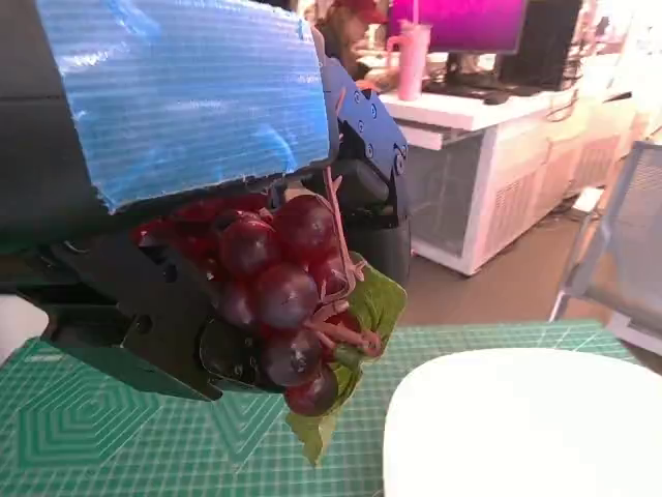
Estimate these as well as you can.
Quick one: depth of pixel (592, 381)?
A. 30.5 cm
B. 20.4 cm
A. 30.5 cm
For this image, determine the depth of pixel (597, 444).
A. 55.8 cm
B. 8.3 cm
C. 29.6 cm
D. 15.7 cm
C. 29.6 cm
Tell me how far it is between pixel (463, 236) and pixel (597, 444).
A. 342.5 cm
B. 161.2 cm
B. 161.2 cm
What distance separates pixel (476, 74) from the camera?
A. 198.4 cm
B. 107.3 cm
A. 198.4 cm
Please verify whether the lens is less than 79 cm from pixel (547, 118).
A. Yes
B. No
B. No
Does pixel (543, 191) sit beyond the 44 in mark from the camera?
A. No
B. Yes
B. Yes
